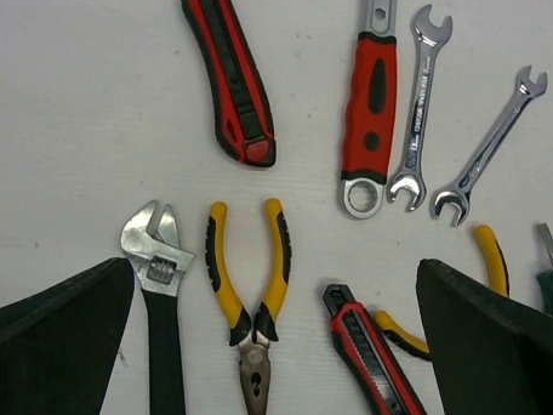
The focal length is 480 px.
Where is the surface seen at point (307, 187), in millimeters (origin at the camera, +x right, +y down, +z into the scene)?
(22, -14, 338)

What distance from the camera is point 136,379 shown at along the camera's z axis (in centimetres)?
31.2

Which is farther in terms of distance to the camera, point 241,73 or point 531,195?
point 531,195

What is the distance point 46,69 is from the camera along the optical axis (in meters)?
0.32

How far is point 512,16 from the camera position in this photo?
0.37 meters

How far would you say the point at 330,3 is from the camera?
0.35m

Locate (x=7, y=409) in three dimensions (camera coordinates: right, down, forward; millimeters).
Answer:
(-49, 37, 87)

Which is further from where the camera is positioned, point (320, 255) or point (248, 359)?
point (320, 255)

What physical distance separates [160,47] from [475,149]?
0.801ft

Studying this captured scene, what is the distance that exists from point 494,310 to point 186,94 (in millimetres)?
275

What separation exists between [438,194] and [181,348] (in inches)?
8.50

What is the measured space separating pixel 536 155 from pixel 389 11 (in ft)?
0.53

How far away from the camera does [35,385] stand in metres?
0.10

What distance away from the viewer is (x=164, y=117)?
0.33 m

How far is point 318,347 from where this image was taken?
332 millimetres

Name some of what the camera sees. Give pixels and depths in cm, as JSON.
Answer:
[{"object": "red knife", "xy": [380, 386], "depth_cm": 32.1}, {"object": "black-handled wrench", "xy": [158, 344], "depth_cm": 30.9}, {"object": "yellow pliers", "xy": [254, 357], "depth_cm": 31.5}]

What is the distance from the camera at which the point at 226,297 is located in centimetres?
31.3
